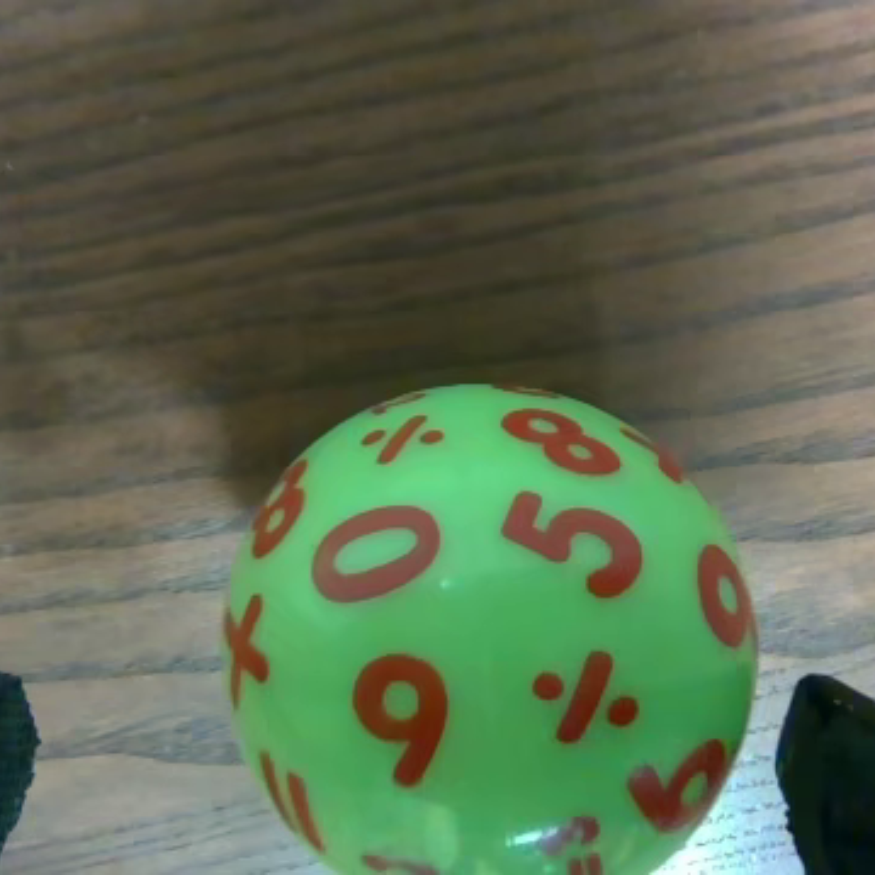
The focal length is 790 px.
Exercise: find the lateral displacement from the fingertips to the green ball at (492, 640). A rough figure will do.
The lateral shift required before the jaws line up with the green ball at (492, 640) is 1cm to the right.
